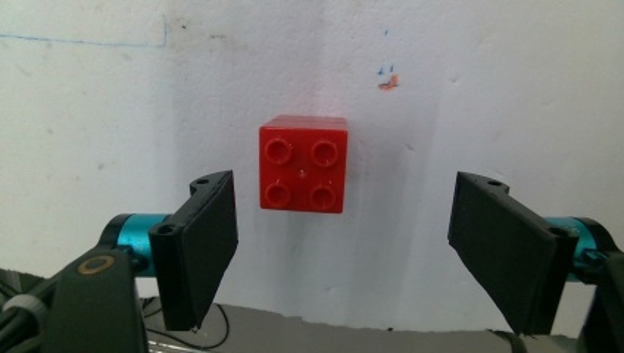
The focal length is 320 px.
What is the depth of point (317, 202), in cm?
11.6
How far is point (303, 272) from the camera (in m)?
0.171
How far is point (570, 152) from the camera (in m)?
0.143
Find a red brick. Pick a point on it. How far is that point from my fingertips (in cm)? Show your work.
Where the fingertips would meet: pixel (339, 197), depth ≈ 11.4 cm
Red brick: pixel (303, 162), depth ≈ 11.4 cm
Ahead = object depth - fingertip depth = 11.4 - 11.4 = 0.0 cm
Right of the fingertips ≈ -1.3 cm
Down from the fingertips ≈ -1.3 cm
Total distance = √(ahead² + right² + down²) = √(0.0² + (-1.3)² + (-1.3)²) = 1.8 cm
